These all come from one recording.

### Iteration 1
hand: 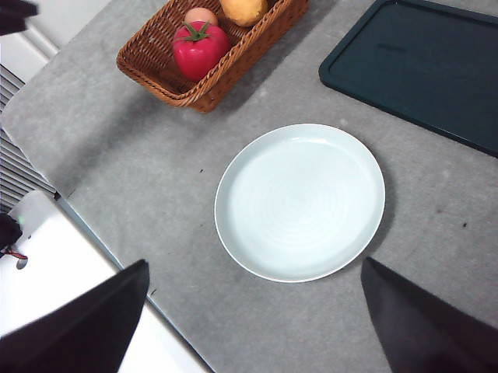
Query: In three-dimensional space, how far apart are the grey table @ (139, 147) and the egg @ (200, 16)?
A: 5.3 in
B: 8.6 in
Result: B
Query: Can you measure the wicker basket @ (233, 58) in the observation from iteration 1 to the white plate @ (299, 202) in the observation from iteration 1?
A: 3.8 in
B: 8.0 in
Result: B
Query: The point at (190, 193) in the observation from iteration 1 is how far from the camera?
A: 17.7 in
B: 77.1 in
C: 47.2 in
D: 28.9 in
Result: A

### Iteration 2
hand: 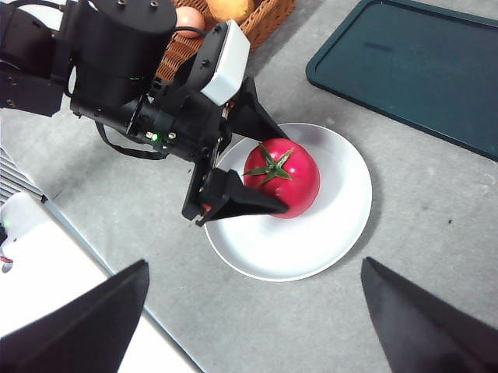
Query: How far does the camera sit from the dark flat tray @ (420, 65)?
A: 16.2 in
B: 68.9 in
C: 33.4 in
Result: A
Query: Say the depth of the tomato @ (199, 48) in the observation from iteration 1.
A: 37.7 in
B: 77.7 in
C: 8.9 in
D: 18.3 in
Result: D
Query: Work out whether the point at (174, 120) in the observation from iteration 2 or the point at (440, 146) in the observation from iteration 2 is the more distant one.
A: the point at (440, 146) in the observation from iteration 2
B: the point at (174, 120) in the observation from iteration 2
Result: A

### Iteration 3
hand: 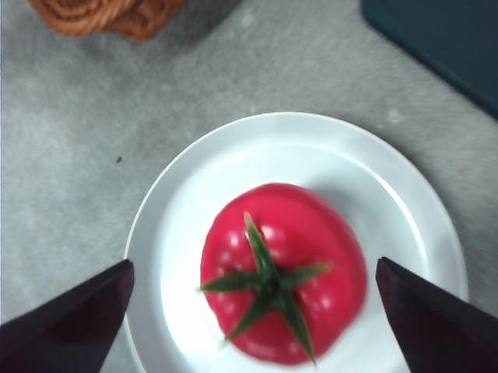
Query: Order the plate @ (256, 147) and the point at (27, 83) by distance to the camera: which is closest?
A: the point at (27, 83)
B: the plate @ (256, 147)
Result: B

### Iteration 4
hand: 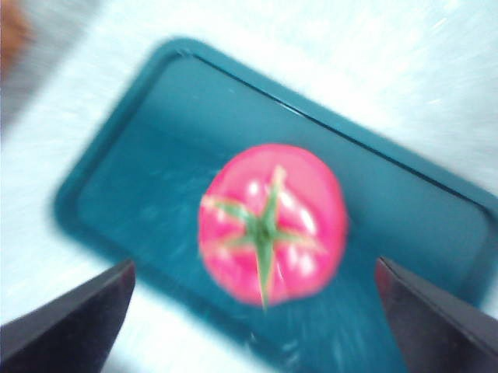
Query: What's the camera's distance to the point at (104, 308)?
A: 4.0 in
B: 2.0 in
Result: A
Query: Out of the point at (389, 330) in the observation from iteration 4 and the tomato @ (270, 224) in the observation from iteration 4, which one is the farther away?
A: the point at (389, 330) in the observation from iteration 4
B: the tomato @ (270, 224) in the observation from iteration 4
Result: A

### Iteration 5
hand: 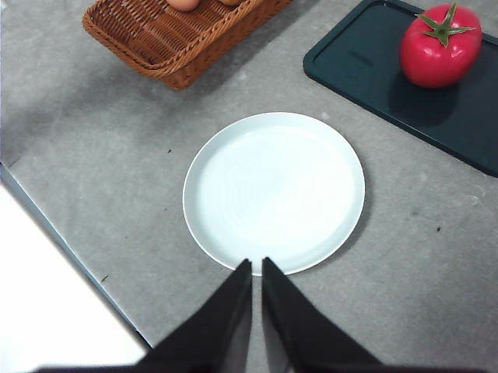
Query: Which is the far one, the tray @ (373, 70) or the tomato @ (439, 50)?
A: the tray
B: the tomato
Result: A
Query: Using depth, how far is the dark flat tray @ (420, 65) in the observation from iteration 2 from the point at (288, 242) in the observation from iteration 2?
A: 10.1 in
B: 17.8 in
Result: A

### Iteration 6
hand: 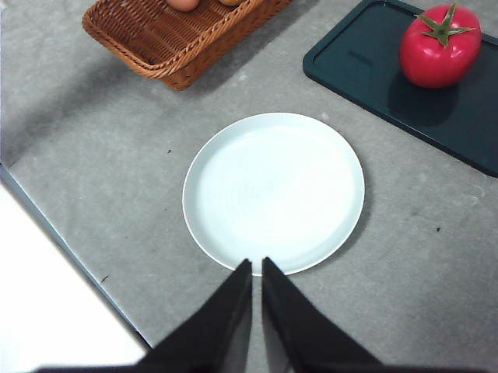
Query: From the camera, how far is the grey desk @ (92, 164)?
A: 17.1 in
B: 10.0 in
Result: A
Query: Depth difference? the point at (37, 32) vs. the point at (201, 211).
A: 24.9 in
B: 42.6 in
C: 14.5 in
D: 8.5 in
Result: D
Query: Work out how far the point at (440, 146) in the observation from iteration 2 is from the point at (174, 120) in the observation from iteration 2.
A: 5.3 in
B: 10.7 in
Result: B
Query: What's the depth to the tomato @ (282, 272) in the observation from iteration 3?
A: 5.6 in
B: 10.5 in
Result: A
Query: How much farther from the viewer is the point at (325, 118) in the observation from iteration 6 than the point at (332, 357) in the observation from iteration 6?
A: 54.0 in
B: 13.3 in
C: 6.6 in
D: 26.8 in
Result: B
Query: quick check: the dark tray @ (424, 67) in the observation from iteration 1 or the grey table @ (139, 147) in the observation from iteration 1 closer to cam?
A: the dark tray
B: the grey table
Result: A
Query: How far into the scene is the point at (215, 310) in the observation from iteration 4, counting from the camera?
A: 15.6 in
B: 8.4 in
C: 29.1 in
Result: B
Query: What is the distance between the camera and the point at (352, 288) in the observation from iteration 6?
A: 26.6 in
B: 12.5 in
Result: B
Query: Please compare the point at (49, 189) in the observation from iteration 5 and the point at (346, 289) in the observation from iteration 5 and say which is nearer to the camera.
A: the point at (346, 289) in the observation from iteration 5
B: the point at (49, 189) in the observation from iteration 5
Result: A
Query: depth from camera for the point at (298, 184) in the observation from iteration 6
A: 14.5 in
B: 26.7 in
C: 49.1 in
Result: A
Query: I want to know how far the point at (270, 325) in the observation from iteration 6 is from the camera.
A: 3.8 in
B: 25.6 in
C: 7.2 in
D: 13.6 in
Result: A
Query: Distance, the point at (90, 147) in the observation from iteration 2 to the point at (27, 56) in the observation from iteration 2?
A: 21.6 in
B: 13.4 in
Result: B
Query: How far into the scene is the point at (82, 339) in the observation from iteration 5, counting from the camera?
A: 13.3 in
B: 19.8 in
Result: A
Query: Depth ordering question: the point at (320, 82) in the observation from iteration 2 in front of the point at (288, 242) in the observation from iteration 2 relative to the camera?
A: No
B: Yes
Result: A
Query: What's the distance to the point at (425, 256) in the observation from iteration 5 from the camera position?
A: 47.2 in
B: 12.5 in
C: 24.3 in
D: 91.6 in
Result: B
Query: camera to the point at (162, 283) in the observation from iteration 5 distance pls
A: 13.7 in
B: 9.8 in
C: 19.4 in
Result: A
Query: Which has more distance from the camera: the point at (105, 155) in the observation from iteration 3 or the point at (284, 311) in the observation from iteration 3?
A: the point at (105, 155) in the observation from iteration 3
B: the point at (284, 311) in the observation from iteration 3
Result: A
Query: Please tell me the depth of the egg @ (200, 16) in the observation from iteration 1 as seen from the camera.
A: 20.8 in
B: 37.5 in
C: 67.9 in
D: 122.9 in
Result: A
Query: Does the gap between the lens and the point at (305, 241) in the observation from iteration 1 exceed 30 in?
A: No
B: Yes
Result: A
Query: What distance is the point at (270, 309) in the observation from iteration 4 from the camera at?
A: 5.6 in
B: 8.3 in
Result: B
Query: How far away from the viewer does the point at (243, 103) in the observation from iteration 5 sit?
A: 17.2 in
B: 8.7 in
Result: A
